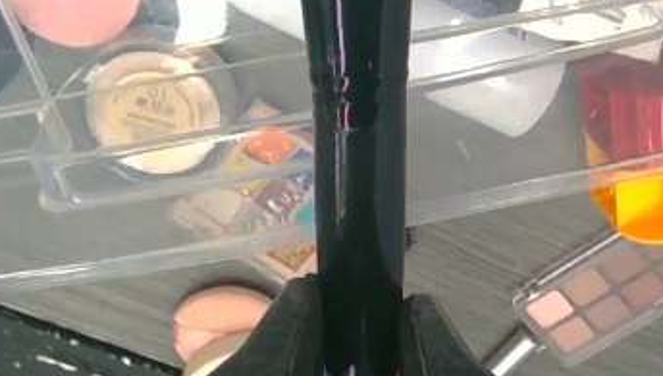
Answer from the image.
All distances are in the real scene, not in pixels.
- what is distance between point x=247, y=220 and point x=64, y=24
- Roughly 0.114 meters.
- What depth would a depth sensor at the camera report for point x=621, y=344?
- Roughly 0.424 meters from the viewpoint.
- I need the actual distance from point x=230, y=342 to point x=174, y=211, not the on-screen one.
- It comes to 0.069 meters.
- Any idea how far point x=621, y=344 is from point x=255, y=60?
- Around 0.239 meters.
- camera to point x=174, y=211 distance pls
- It's about 0.380 meters away.
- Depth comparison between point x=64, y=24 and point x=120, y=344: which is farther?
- I'd go with point x=120, y=344.
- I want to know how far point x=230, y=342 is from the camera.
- The camera is 0.399 meters from point x=230, y=342.
